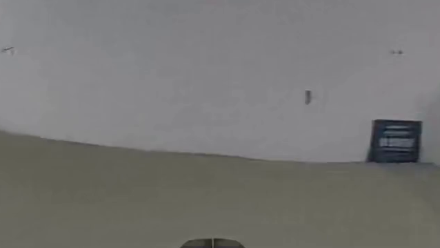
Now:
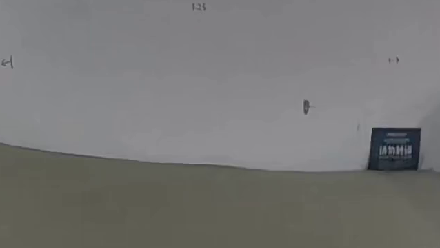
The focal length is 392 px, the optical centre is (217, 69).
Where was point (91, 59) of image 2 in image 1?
[92, 46]
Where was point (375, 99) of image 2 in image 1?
[377, 91]
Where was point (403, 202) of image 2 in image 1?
[404, 194]
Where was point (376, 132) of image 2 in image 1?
[377, 124]
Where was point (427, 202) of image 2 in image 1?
[428, 194]
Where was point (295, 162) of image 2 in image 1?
[296, 153]
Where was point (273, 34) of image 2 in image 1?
[276, 23]
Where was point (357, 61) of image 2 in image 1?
[360, 53]
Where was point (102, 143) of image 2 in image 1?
[102, 131]
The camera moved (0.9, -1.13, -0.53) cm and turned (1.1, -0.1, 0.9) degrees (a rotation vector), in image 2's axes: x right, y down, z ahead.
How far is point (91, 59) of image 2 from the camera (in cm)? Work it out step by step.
Match in image 1: (92, 46)
Lens distortion: small
Corrected for the turn = (92, 46) rotated by (-1.1, 0.1, -0.9) degrees = (93, 56)
Parallax in y = 56 - 59 = -3 px, too small to triangulate
Estimated depth ≈ 118.4 cm
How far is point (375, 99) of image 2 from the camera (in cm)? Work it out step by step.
Match in image 1: (377, 91)
Lens distortion: too large to triangulate
Estimated depth ≈ 115.7 cm
